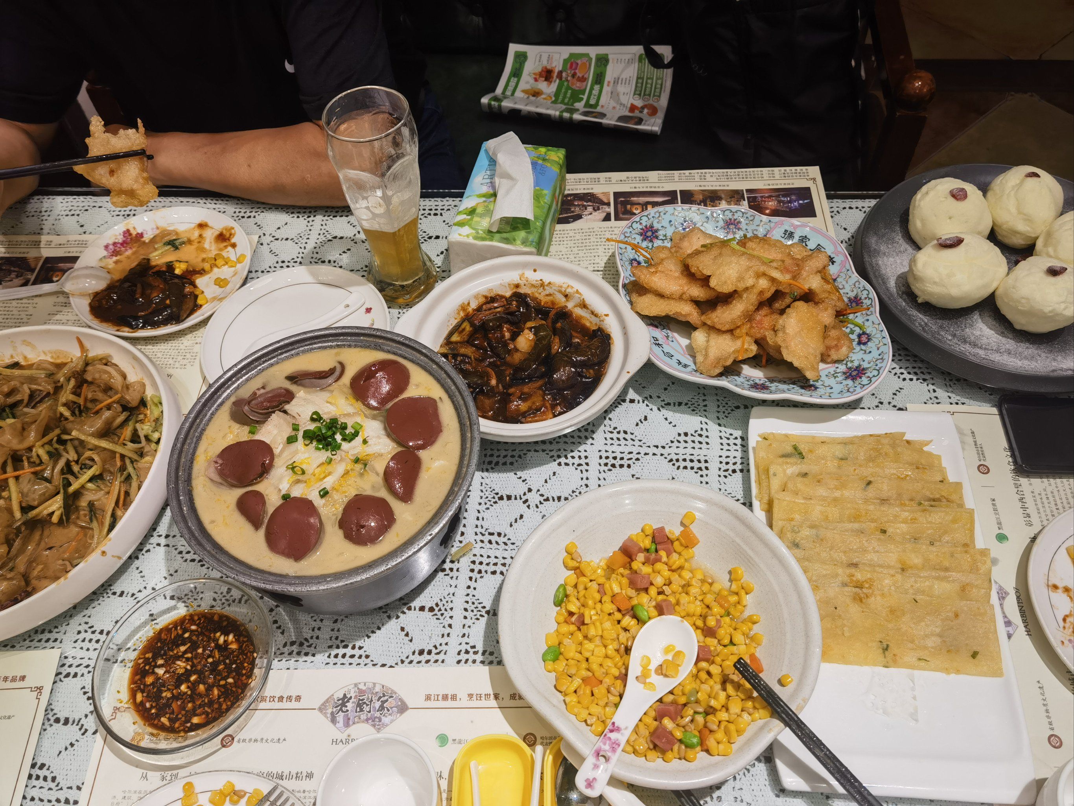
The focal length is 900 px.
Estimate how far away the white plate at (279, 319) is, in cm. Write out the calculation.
Endpoints: (199, 351), (382, 296)
True span ≈ 18.5 cm
Apparent span = √((382 − 199)² + (351 − 296)²) = 191 px
Depth = focal length × true span / apparent span = 900 × 18.5 / 191 = 87.2 cm
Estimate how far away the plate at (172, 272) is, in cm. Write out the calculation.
Endpoints: (71, 303), (249, 243)
True span ≈ 19.4 cm
Apparent span = √((249 − 71)² + (303 − 243)²) = 188 px
Depth = focal length × true span / apparent span = 900 × 19.4 / 188 = 92.9 cm
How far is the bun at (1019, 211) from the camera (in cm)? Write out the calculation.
Endpoints: (1023, 165), (1023, 248)
True span ≈ 8.3 cm
Apparent span = 248 − 165 = 83 px
Depth = focal length × true span / apparent span = 900 × 8.3 / 83 = 90.0 cm
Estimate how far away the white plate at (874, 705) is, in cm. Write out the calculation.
Endpoints: (874, 411), (907, 796)
True span ≈ 31.0 cm
Apparent span = √((907 − 874)² + (796 − 411)²) = 386 px
Depth = focal length × true span / apparent span = 900 × 31.0 / 386 = 72.3 cm
